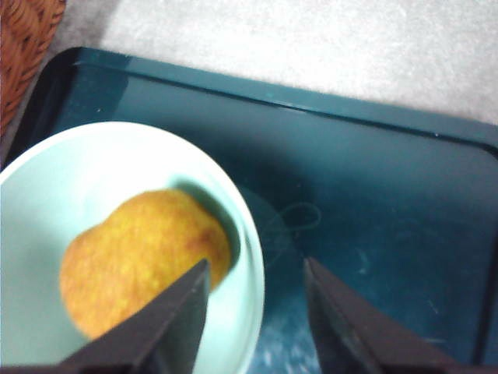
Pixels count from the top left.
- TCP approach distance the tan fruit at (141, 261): 0.01 meters
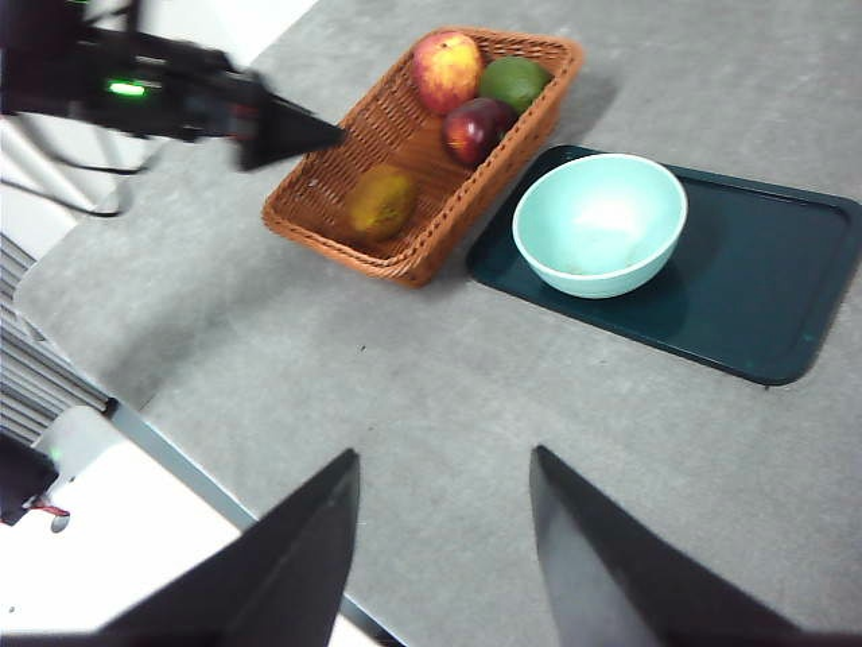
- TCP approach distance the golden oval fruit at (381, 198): 0.42 meters
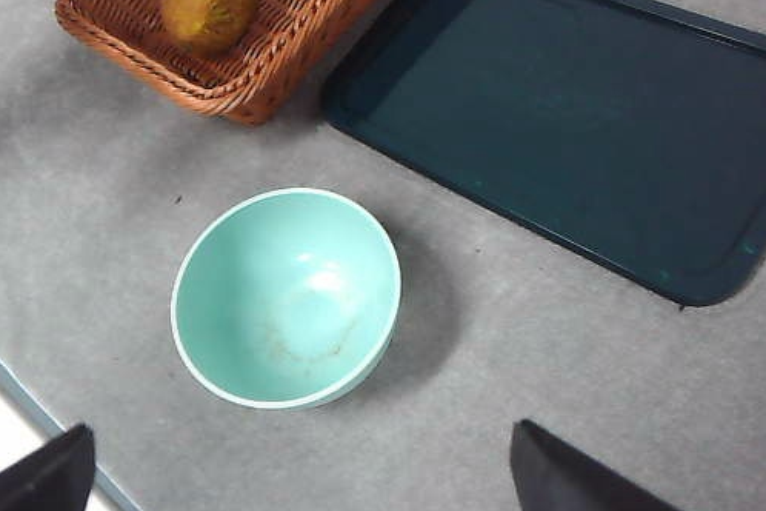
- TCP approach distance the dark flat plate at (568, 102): 0.31 meters
